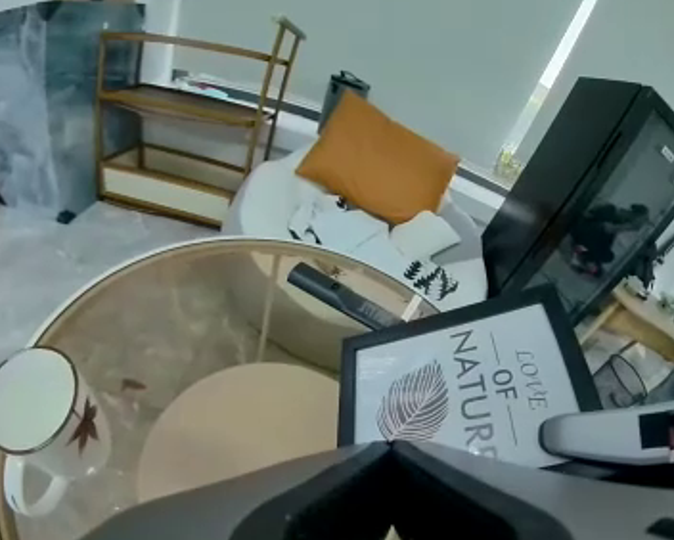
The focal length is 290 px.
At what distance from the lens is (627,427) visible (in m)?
0.09

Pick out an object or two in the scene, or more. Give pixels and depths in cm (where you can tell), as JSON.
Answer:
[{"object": "wooden shelf", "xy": [180, 123]}, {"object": "orange cushion", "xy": [376, 159], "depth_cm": 104.4}]

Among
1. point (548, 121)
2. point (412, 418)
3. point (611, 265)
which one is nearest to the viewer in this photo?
point (412, 418)

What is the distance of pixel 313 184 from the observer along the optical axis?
1051 mm

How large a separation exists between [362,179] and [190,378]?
0.84m

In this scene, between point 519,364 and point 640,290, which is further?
point 640,290

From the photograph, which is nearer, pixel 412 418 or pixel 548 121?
pixel 412 418

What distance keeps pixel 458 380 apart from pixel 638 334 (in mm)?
1389

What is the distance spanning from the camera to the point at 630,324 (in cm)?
83.9

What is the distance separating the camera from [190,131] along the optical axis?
1254 mm

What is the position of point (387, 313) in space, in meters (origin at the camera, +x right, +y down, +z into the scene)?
(0.070, 0.060, 0.397)

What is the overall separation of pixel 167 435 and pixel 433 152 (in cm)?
119.4

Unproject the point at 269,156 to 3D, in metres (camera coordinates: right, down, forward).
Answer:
(-0.299, -0.492, 1.234)

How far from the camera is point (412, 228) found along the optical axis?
40.73 inches

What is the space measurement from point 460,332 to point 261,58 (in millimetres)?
998

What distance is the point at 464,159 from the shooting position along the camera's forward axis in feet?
4.54

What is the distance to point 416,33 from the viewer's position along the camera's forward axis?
1.06 m

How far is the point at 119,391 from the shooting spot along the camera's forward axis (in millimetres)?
364
